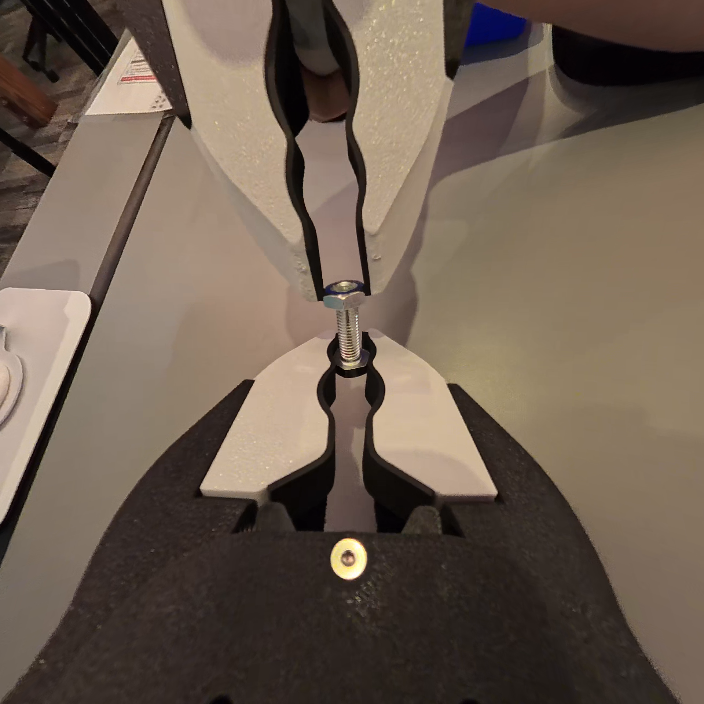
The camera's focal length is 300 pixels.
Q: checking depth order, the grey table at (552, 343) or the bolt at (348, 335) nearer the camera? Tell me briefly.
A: Closer: the bolt
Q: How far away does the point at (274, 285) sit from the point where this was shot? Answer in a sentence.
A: I'd say 24.3 cm.
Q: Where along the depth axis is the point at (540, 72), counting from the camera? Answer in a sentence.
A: I'd say 23.8 cm.
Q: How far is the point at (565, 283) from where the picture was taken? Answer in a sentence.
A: It's about 18.6 cm away.
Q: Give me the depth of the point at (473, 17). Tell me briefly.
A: Around 24.3 cm.
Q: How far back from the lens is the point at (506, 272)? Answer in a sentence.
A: Its depth is about 19.7 cm.
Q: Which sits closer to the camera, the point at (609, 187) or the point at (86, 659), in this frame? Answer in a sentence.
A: That's the point at (86, 659).
